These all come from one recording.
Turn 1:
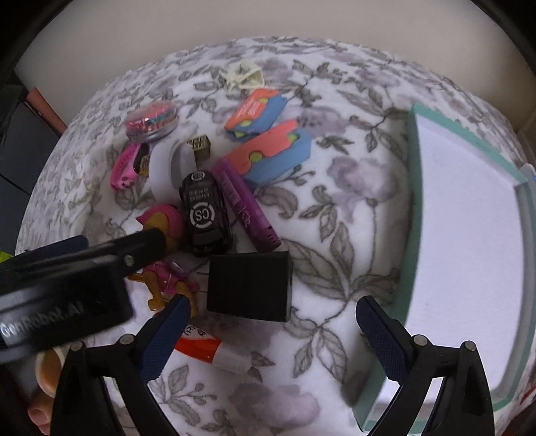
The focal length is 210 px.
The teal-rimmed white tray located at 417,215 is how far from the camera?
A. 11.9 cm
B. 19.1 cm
A.

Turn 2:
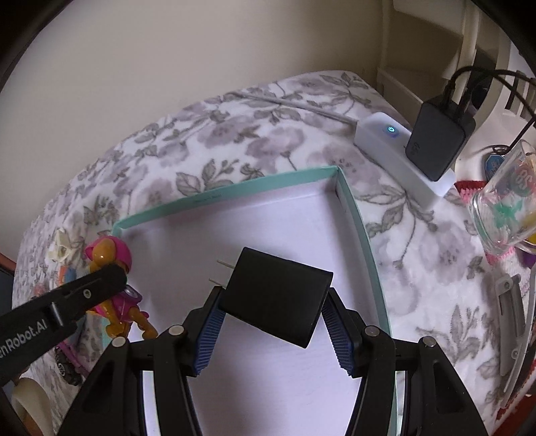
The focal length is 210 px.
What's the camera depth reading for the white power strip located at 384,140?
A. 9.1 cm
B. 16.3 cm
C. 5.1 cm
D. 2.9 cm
B.

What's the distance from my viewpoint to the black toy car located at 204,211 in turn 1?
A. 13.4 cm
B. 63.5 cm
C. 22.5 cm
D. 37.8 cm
A.

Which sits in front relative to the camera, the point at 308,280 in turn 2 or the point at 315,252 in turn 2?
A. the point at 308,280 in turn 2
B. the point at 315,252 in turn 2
A.

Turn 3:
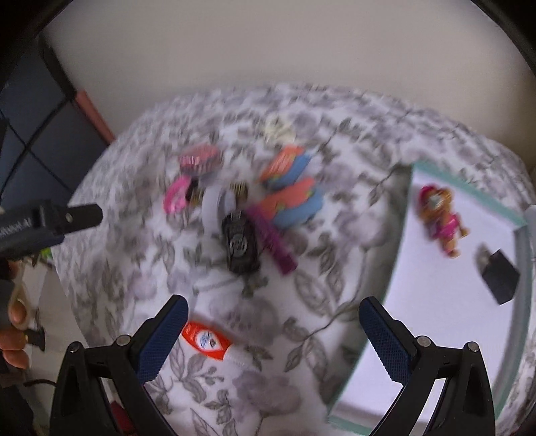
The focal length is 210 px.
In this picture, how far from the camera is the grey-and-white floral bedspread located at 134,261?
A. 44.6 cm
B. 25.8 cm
B.

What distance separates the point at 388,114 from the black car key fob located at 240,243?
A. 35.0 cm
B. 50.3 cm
A.

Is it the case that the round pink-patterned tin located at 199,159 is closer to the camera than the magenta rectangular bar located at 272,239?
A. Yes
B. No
B.

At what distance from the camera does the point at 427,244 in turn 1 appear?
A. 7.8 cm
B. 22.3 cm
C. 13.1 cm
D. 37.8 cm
C.

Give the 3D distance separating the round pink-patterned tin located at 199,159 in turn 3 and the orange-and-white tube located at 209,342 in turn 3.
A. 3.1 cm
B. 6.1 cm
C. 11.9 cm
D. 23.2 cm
D.

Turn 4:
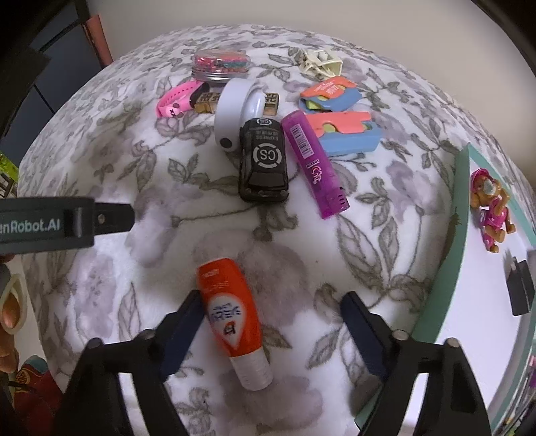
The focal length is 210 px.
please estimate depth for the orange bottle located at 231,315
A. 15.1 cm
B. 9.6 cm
B.

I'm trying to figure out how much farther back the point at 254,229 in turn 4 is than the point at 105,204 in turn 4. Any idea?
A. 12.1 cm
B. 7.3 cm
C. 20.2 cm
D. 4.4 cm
D.

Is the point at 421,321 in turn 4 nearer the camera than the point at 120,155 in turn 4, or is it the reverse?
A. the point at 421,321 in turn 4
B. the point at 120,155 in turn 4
A.

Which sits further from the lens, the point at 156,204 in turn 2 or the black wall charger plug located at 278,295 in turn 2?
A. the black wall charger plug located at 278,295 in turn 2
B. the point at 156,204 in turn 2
B.

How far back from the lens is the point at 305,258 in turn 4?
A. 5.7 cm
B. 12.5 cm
B.

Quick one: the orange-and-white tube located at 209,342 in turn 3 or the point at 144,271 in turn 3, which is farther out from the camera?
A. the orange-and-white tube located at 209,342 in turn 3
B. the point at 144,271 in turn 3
B.

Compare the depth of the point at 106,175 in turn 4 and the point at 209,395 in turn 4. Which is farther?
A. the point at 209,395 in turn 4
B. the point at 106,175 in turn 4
B.

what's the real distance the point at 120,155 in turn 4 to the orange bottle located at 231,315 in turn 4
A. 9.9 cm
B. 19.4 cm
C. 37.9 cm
B.

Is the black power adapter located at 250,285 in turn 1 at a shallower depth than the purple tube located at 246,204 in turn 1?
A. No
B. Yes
B.

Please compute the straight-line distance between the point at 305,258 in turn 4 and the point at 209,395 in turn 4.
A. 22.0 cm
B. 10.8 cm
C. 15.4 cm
B.

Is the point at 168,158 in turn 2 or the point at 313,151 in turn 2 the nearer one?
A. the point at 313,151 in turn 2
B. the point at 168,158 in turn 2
A.

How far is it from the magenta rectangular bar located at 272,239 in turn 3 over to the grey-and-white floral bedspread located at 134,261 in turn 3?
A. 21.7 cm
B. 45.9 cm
A.

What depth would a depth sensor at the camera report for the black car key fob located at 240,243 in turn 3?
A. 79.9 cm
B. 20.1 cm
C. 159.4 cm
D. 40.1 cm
B.

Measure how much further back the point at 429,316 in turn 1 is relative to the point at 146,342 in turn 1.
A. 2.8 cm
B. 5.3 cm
B.

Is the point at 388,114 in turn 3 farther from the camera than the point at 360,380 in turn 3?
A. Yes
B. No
A.

